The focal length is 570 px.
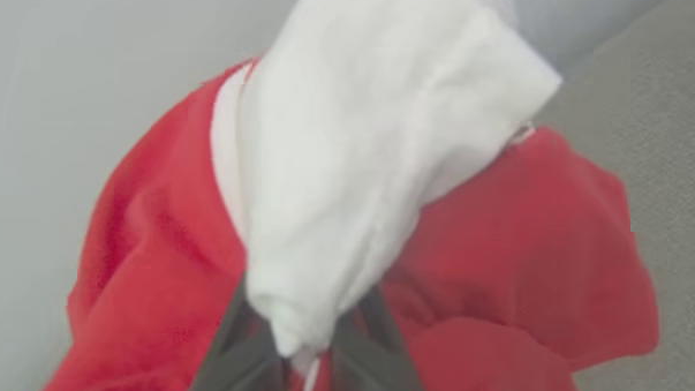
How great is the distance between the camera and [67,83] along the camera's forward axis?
0.43 m

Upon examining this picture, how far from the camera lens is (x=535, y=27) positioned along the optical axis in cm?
65.0

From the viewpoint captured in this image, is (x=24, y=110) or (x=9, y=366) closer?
(x=24, y=110)

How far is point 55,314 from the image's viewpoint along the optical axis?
559mm

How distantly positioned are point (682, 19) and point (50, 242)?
615mm

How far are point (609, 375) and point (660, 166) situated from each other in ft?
0.56

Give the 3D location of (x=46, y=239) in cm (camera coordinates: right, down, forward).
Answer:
(-27.2, 3.9, 50.0)

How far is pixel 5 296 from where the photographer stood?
0.51 meters

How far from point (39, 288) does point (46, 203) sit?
103 millimetres

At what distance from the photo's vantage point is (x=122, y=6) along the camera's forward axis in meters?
0.41

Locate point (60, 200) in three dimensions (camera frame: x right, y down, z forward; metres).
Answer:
(-0.251, 0.004, 0.484)

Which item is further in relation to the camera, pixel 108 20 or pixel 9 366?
pixel 9 366

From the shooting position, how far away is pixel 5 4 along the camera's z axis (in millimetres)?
375

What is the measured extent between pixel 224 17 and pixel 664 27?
39.7 centimetres

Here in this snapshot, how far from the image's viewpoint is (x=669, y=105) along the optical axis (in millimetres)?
461

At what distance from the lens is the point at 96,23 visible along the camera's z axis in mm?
414
